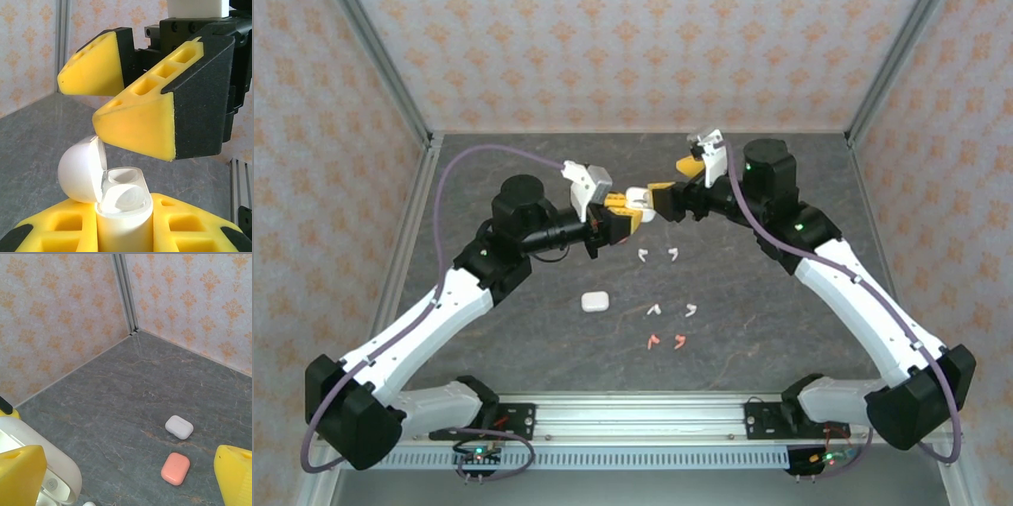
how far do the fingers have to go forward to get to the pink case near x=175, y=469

About 8 inches.

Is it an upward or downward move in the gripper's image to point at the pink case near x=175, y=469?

Head down to aim at the pink case near x=175, y=469.

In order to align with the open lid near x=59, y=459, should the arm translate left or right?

Should be left.

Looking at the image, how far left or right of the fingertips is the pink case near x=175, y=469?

Roughly 4 inches to the right.

